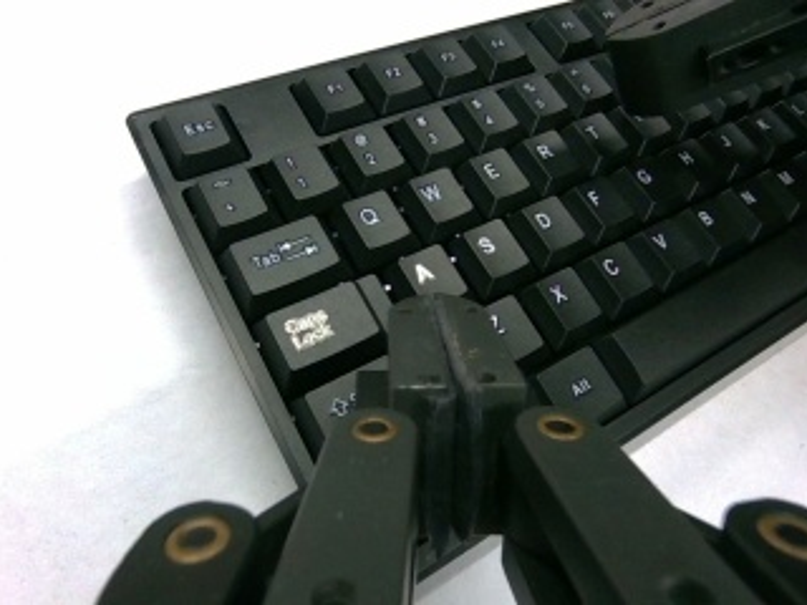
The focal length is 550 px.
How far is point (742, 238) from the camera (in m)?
0.153
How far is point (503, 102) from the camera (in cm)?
16.3
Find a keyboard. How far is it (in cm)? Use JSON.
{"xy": [437, 165], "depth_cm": 14.7}
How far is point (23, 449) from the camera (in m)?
0.116
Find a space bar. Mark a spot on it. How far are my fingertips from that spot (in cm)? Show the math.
Where the fingertips would meet: at (434, 339), depth ≈ 11.4 cm
Space bar: at (689, 326), depth ≈ 13.9 cm
Forward = object depth − fingertip depth = 13.9 − 11.4 = 2.5 cm
Right of the fingertips ≈ 6.7 cm
Down from the fingertips ≈ -0.2 cm
Total distance = √(forward² + right² + down²) = √(2.5² + 6.7² + (-0.2)²) = 7.2 cm
